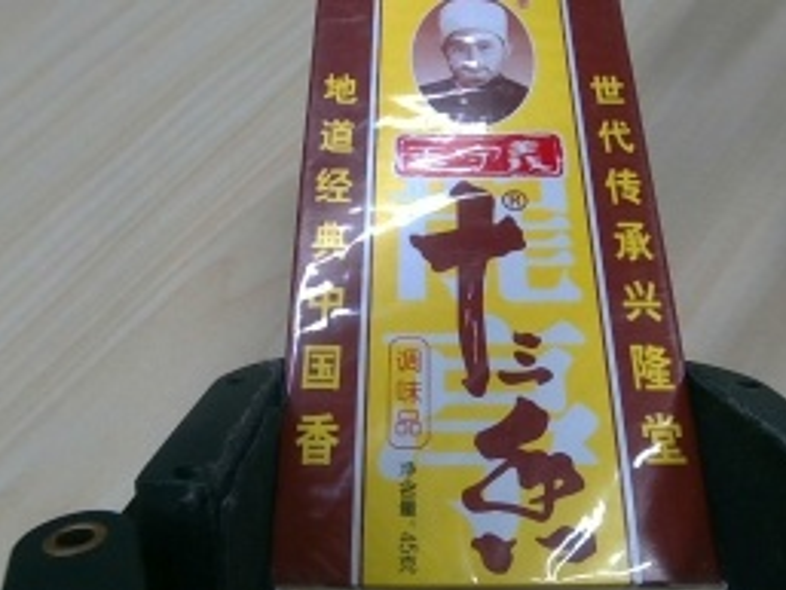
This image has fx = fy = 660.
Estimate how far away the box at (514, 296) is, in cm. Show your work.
Physical span ≈ 4.9 cm
Edge pixels: (295, 296), (671, 296)
Span in the image = 671 - 295 = 376 px
Depth = focal length × physical span / span in the image = 660 × 4.9 / 376 = 8.6 cm
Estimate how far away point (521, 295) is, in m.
0.09
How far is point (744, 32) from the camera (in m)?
0.20
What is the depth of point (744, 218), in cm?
17.0
